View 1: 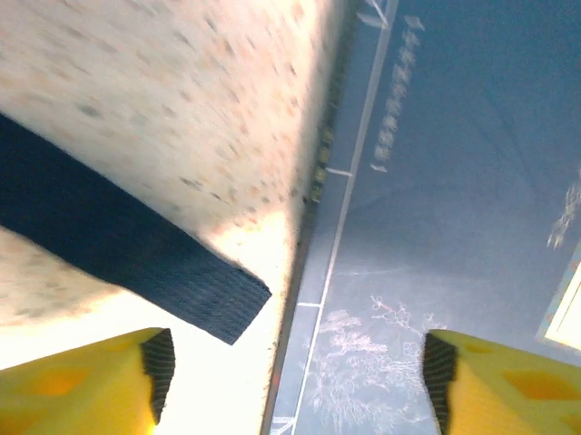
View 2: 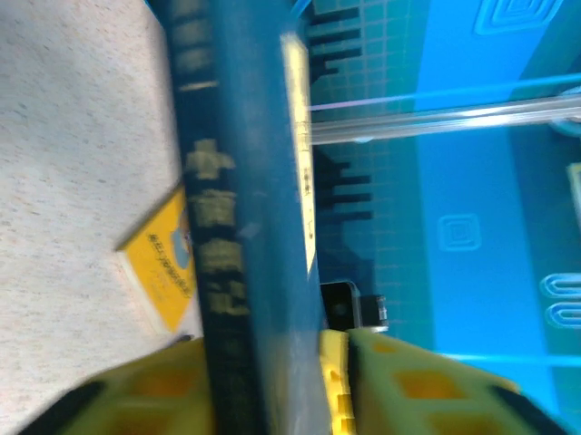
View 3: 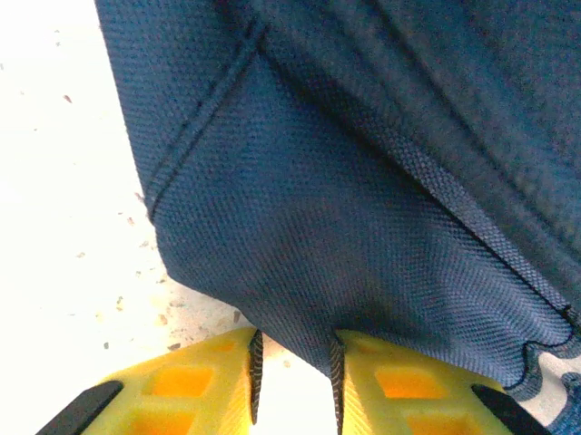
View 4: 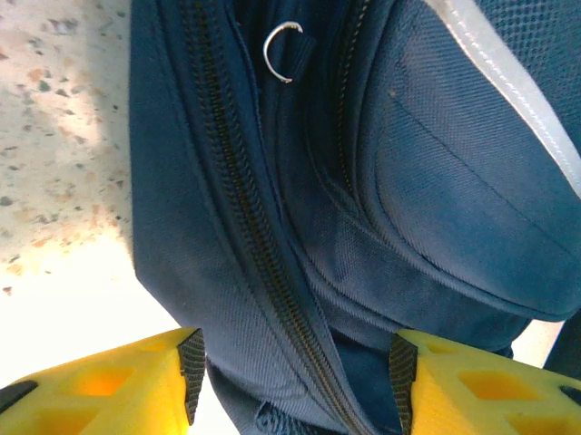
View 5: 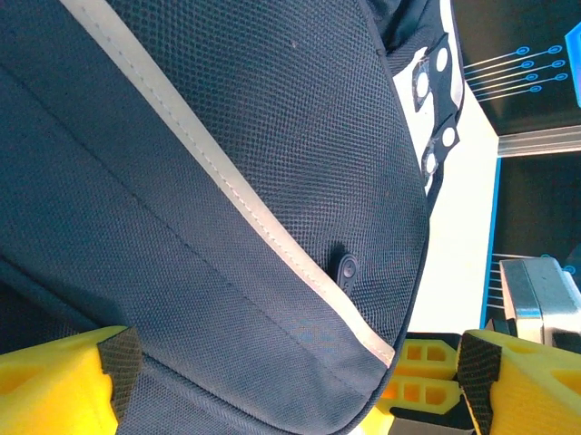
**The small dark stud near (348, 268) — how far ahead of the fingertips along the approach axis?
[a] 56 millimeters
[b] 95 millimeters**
[a] 56 millimeters

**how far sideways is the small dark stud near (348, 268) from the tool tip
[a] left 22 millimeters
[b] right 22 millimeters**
[b] right 22 millimeters

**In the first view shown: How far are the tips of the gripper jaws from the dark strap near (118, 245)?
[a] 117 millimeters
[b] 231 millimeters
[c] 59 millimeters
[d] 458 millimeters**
[c] 59 millimeters

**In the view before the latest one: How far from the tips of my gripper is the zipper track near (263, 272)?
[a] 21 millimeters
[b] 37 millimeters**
[a] 21 millimeters

